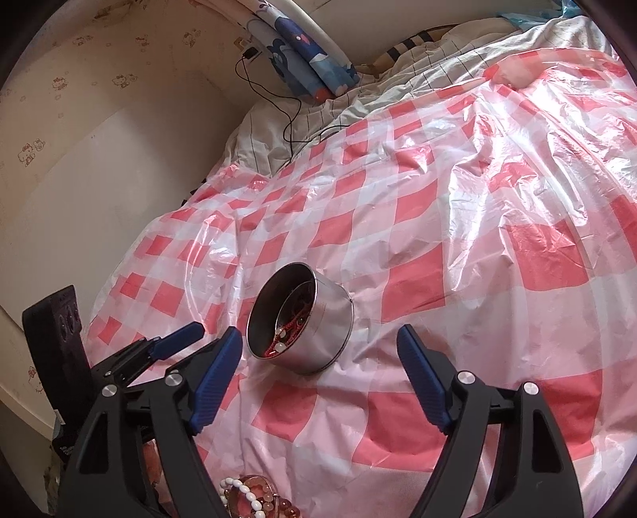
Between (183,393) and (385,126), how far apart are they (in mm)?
499

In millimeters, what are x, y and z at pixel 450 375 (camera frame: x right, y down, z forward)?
(48, 40, 75)

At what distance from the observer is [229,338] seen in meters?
0.103

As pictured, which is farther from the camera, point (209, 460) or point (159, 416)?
point (209, 460)

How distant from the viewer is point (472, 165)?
0.202 metres

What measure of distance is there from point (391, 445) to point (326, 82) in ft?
2.979

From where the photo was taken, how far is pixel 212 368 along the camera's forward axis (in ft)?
0.266

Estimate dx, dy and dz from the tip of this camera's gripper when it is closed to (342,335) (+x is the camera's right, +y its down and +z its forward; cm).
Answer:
(1.8, 2.0, 7.0)

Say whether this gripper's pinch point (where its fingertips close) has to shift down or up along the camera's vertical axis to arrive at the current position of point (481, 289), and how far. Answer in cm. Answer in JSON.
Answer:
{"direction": "up", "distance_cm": 2.3}

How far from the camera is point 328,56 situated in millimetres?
607

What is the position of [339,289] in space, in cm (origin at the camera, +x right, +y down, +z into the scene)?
(1.8, 2.0, 22.2)

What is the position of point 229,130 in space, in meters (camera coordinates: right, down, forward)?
(-0.415, -0.633, 0.947)

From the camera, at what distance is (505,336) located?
103 millimetres

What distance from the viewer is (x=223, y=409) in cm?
22.6

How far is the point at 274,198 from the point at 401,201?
351 millimetres

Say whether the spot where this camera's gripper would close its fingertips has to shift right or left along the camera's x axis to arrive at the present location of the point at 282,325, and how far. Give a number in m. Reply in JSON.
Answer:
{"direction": "left", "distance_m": 0.039}

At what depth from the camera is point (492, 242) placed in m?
0.137

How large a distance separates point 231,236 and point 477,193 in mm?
459

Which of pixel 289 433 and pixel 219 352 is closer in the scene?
pixel 219 352

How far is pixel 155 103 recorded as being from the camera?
0.675 meters

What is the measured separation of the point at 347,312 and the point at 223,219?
1.403ft

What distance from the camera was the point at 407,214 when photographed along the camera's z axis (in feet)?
0.774

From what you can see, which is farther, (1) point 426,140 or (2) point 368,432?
(1) point 426,140

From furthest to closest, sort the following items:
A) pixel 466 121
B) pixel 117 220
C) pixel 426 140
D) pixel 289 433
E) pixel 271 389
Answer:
pixel 117 220, pixel 426 140, pixel 466 121, pixel 271 389, pixel 289 433

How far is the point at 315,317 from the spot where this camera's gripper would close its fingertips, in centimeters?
5.3

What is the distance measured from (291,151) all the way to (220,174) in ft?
0.828

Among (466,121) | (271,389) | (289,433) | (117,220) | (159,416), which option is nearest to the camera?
(159,416)
